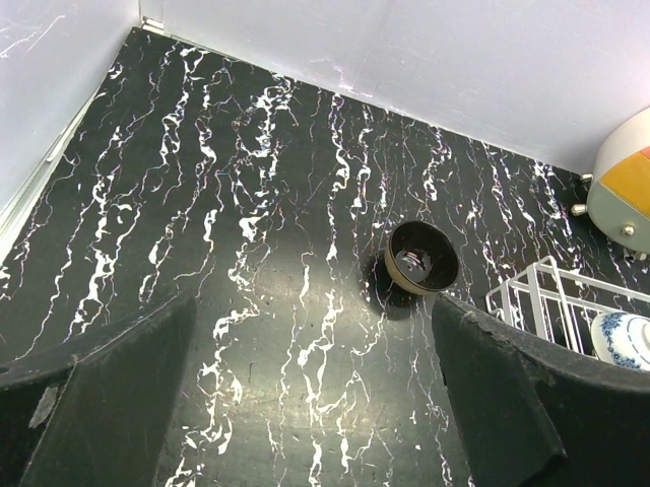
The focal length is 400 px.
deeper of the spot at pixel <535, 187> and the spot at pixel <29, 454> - the spot at pixel <535, 187>
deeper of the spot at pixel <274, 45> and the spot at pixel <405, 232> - the spot at pixel <274, 45>
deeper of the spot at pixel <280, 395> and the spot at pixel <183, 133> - the spot at pixel <183, 133>
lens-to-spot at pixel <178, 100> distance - 62.5 centimetres
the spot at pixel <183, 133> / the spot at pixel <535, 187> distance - 69.5 centimetres
